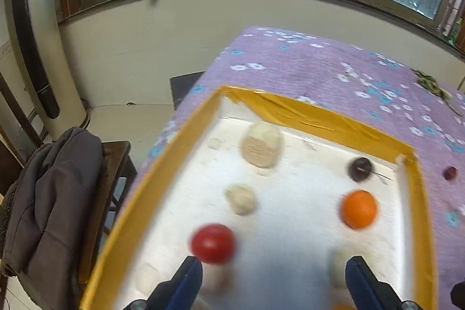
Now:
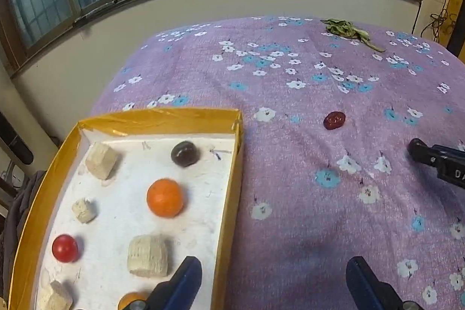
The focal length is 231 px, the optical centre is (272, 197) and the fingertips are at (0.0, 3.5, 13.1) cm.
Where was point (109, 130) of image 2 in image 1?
[262, 111]
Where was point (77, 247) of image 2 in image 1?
[238, 244]
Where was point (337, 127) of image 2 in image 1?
[452, 179]
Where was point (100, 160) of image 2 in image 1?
[274, 144]
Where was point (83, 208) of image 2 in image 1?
[251, 196]
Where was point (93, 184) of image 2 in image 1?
[243, 168]
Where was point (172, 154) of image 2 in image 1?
[350, 166]
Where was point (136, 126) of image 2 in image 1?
[302, 121]
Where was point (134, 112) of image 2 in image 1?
[309, 106]
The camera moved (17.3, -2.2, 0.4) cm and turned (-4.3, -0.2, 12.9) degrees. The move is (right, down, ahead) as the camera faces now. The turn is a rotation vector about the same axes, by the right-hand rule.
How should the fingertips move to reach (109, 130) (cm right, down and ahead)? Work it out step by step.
Match in image 1: (262, 111)
Lens distortion: too large to triangulate
Estimated depth ≈ 22.7 cm
Right of the camera ≈ -20.4 cm
Down from the camera ≈ -8.4 cm
From the fingertips = (right, down, depth) - fingertips = (-20.4, -8.4, 22.7) - (0.0, 3.5, 13.1) = (-20.4, -11.9, 9.6) cm
Between the fingers? no
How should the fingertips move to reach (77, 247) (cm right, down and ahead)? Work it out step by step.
Match in image 1: (238, 244)
Lens distortion: too large to triangulate
Estimated depth ≈ 16.5 cm
Right of the camera ≈ -19.6 cm
Down from the camera ≈ 5.0 cm
From the fingertips = (right, down, depth) - fingertips = (-19.6, 5.0, 16.5) - (0.0, 3.5, 13.1) = (-19.6, 1.5, 3.4) cm
Between the fingers? no
